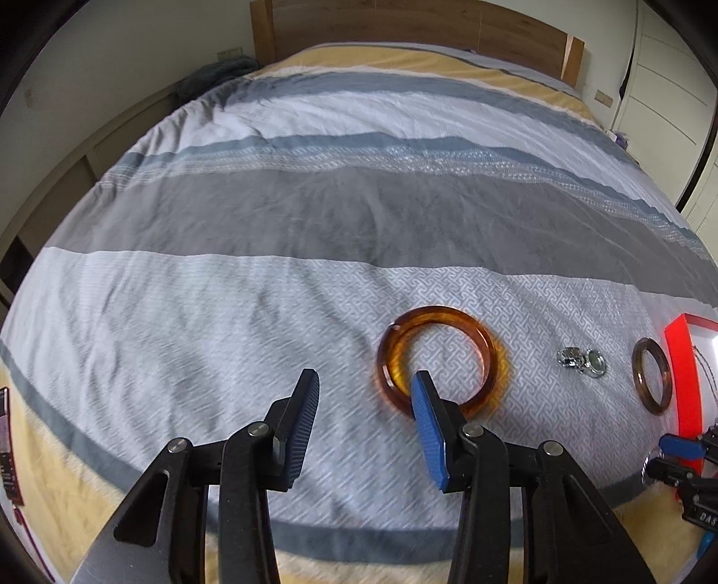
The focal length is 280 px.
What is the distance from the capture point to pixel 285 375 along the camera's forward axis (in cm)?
15.8

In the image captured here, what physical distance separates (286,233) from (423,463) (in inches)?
8.10

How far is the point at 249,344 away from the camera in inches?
6.64

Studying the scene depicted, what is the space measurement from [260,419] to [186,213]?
24.4cm

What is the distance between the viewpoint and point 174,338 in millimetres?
167

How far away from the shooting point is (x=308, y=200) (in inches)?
10.24

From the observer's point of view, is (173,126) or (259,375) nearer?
(259,375)

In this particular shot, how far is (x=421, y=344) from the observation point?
0.564 feet

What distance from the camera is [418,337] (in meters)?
0.175

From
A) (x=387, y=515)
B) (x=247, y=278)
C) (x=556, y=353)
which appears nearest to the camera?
(x=387, y=515)

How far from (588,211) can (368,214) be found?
0.305m

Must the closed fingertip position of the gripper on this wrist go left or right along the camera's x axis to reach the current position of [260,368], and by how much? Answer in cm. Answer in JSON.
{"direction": "left", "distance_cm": 6.4}

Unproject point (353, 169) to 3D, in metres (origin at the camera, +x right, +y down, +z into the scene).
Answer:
(-0.013, -0.159, 0.296)

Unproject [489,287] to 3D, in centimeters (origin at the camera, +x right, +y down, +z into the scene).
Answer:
(9.5, -1.4, 19.5)

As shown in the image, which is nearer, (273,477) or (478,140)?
(273,477)

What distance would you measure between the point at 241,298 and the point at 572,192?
43.9cm

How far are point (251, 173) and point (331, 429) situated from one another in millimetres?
304

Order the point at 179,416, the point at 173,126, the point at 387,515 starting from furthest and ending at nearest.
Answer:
1. the point at 173,126
2. the point at 179,416
3. the point at 387,515

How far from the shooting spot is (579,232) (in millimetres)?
237

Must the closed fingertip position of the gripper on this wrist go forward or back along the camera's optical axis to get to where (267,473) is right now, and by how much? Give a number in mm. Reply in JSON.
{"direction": "back", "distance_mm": 68}

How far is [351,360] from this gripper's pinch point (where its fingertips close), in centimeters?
3.7

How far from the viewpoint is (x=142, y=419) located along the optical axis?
12.9 centimetres

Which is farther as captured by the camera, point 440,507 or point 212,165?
point 212,165

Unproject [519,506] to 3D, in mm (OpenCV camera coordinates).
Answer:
(91, 117, 111)

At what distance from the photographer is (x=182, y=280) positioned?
19.6 centimetres

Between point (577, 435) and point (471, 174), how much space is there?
11.60 inches

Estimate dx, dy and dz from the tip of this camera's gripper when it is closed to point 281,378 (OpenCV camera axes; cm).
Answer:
(-5.0, 0.9, 2.7)
